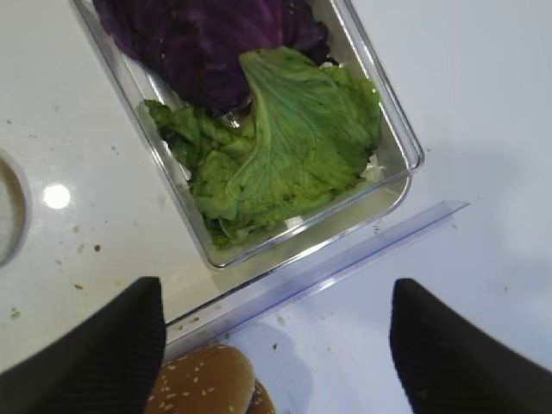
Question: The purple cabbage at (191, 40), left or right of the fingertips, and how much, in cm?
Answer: Should be 4.6 centimeters to the left.

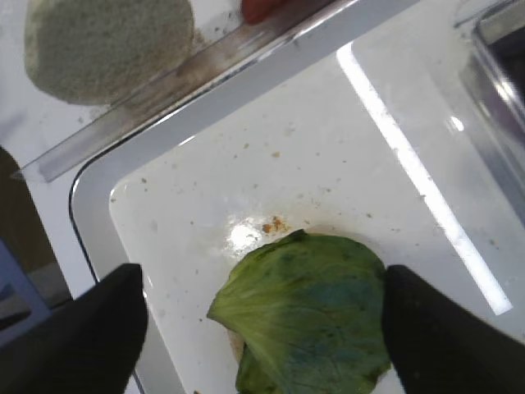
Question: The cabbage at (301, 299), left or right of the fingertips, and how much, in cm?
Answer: Should be 1.9 centimeters to the right.

